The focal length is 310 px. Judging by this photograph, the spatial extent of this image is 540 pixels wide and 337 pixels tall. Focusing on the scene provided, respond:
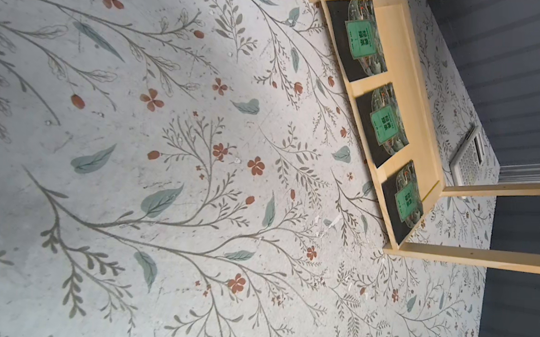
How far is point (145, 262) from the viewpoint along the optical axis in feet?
0.76

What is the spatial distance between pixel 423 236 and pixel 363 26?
12.37 inches

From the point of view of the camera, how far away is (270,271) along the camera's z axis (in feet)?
0.95

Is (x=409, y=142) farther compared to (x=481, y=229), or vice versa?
(x=481, y=229)

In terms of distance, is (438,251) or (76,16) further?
(438,251)

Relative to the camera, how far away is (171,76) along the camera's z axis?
253 millimetres

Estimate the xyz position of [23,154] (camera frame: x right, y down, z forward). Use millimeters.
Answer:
(-131, -6, 203)

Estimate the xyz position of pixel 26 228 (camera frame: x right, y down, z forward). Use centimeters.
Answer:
(-13.0, 3.2, 19.9)

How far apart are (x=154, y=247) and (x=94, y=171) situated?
5.9 cm

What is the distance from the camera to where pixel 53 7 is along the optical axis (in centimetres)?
21.8

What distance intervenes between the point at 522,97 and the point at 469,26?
0.671 feet

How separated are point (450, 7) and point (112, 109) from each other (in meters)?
0.58

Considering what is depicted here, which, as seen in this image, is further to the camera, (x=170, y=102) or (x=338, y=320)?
(x=338, y=320)

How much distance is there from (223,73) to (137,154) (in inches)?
3.72

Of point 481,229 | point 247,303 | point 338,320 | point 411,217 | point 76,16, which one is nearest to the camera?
point 76,16

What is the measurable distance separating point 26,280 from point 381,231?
347 mm

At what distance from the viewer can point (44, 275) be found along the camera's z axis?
0.660 feet

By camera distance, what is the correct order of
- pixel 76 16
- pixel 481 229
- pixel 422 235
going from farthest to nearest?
pixel 481 229, pixel 422 235, pixel 76 16

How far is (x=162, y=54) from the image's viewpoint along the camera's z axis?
0.826 ft

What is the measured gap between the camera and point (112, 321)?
0.710ft

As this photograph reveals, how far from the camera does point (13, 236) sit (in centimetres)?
19.6

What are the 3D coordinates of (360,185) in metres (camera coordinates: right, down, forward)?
(0.114, 0.020, 0.378)

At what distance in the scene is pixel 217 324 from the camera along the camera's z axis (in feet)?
0.84
